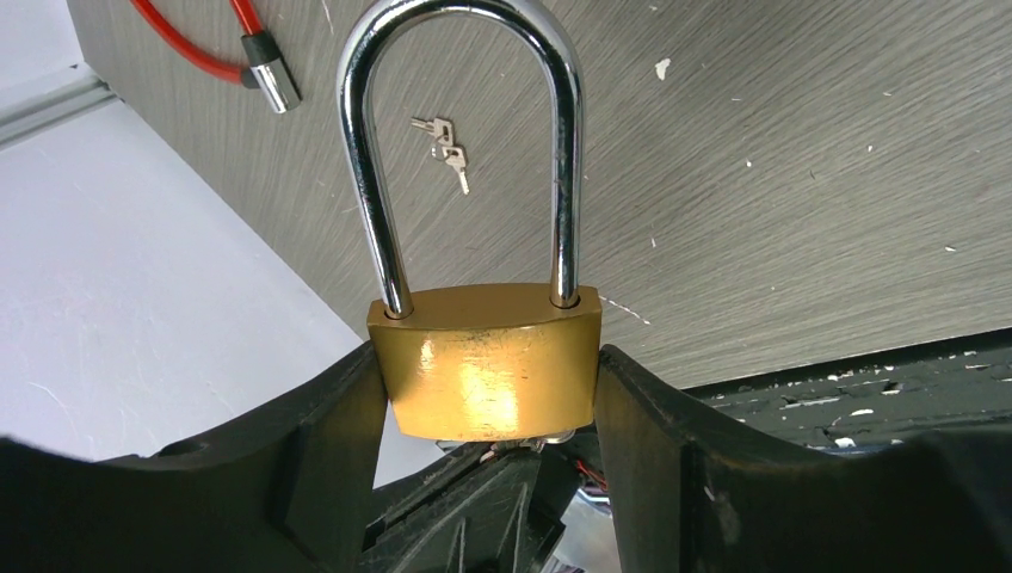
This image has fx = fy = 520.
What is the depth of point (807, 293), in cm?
28.0
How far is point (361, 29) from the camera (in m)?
0.088
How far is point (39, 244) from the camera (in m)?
0.658
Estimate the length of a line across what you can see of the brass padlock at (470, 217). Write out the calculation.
Actual size ≈ 4.6 cm
Opposite edges: (365, 227), (579, 207)
Apparent size = √((579 − 365)² + (227 − 207)²) = 215 px
